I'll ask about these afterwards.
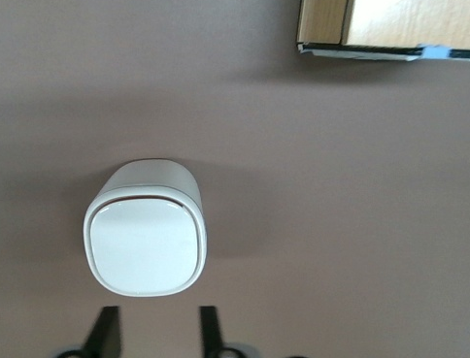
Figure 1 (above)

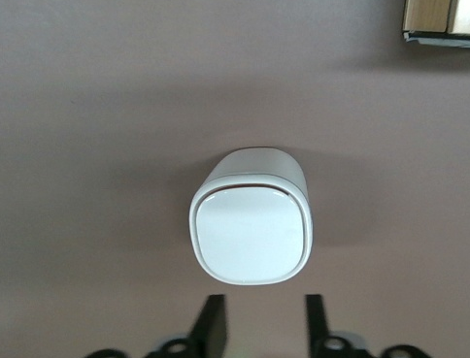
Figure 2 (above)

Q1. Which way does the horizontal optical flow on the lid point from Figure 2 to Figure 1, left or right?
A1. Left

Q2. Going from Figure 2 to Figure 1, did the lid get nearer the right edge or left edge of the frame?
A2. Left edge

